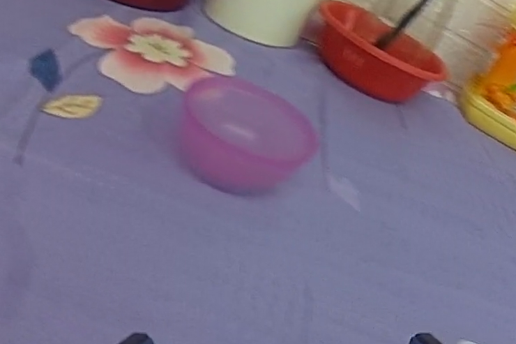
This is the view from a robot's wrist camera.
**The purple plastic bowl at x=261, y=128: how wide? Roughly is fine. Tell me briefly.**
Close to 8 cm.

**Camera-to-red basket at x=392, y=75 range? Roughly is fine. Answer in a sentence.**
It's about 58 cm away.

